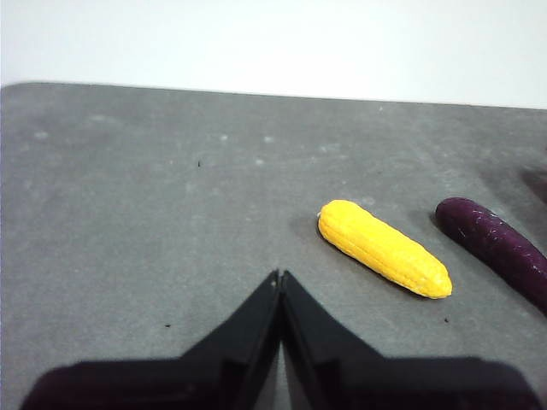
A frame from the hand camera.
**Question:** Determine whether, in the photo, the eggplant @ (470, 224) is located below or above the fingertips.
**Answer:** above

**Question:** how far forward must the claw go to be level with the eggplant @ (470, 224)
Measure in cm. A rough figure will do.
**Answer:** 24 cm

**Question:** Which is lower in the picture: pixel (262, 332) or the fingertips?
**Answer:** pixel (262, 332)

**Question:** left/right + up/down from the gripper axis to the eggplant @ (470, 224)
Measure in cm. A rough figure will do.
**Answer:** right by 19 cm, down by 8 cm

